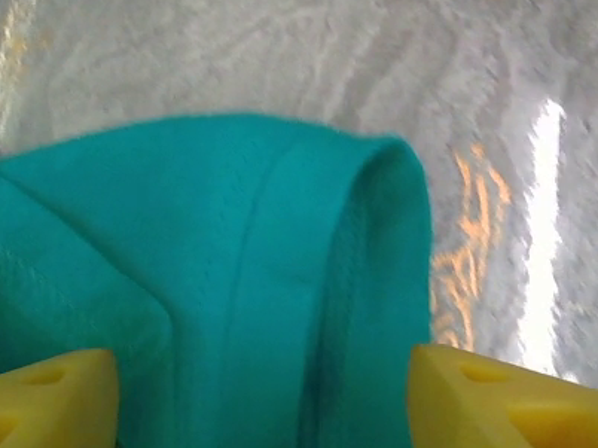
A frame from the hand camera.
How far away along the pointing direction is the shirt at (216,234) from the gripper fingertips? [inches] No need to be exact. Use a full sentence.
In the gripper's forward direction, the gap from the tips to the shirt at (216,234) measures 1 in.
